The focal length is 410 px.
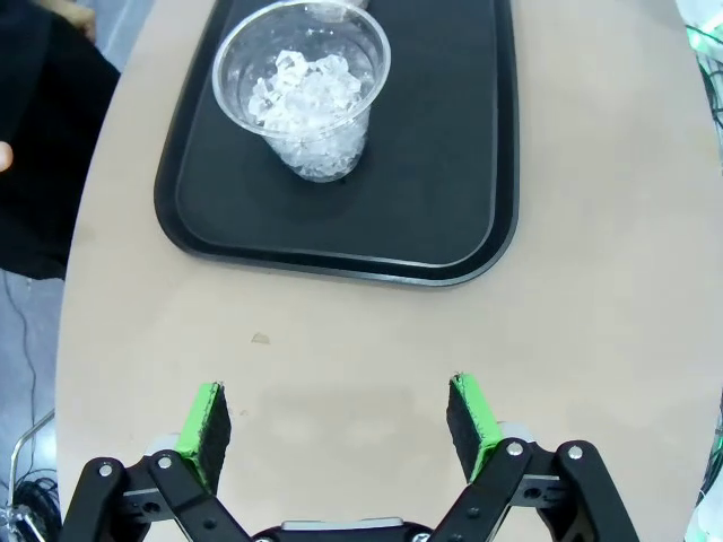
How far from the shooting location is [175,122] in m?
0.284

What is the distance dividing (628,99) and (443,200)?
209mm

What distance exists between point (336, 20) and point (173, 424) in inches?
11.46

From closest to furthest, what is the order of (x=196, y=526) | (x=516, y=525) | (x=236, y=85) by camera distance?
(x=196, y=526)
(x=236, y=85)
(x=516, y=525)

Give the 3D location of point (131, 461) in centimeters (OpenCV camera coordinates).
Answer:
(-17.6, 14.5, 27.1)

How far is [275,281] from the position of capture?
280 millimetres

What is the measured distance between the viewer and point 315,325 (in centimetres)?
27.6

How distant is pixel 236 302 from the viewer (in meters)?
0.280

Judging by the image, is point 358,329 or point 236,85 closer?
point 236,85

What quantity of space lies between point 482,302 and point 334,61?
0.602 ft

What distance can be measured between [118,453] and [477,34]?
17.75 inches

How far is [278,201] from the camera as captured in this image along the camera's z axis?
11.13 inches

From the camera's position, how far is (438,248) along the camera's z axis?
0.896 ft

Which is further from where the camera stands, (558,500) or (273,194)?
(273,194)

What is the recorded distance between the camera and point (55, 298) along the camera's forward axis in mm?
1251

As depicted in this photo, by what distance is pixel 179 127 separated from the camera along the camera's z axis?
286 millimetres

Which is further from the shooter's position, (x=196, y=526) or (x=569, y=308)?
(x=569, y=308)

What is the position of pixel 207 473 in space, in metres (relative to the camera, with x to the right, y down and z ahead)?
(-0.042, 0.055, 0.103)

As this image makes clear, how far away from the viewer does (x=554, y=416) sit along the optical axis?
0.259 metres

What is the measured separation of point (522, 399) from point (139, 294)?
29.2 cm

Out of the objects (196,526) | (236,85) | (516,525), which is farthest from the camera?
(516,525)

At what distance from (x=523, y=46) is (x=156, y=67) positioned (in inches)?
12.71

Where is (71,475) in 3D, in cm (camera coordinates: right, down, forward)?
(-24.9, 17.4, 27.3)
